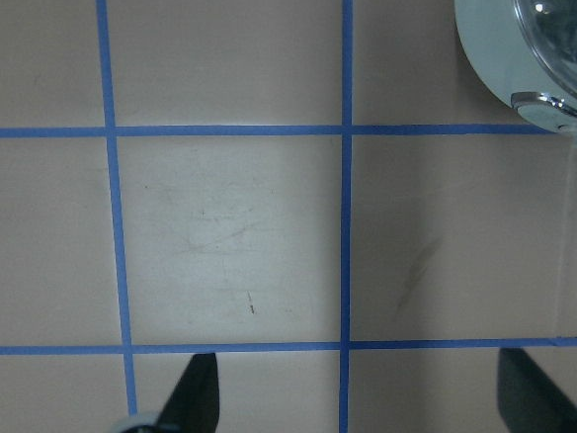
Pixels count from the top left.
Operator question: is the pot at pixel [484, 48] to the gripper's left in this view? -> nope
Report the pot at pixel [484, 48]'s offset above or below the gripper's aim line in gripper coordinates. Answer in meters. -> Move 0.157 m up.
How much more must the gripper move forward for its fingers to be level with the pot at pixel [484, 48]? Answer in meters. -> Still 0.239 m.
